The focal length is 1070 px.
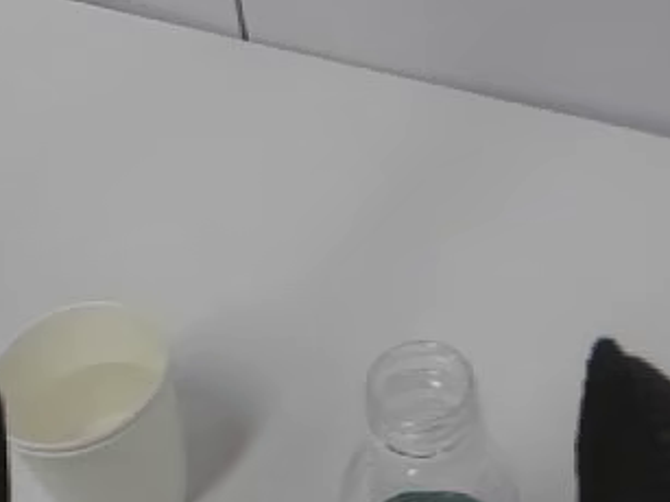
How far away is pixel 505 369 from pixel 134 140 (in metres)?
0.305

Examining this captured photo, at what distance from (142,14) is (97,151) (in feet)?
0.578

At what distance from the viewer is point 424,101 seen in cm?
67.8

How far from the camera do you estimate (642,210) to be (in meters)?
0.578

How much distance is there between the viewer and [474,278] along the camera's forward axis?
559mm

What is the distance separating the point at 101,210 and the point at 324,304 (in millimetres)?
168

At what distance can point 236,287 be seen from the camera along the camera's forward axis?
0.579 meters

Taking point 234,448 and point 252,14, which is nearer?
point 234,448

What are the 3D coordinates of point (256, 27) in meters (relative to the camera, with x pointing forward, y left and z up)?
(0.756, 0.056, 0.160)

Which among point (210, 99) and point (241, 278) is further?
point (210, 99)

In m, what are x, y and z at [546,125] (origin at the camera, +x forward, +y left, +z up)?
(0.642, -0.126, 0.075)

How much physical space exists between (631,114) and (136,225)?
29.8cm

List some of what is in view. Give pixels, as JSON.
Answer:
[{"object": "cup", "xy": [97, 417]}]

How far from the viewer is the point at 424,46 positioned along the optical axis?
682 mm

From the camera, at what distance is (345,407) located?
51.0 cm

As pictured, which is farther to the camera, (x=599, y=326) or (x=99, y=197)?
(x=99, y=197)

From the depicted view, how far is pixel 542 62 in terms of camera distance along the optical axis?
64.1 centimetres

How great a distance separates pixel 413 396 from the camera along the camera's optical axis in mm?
294
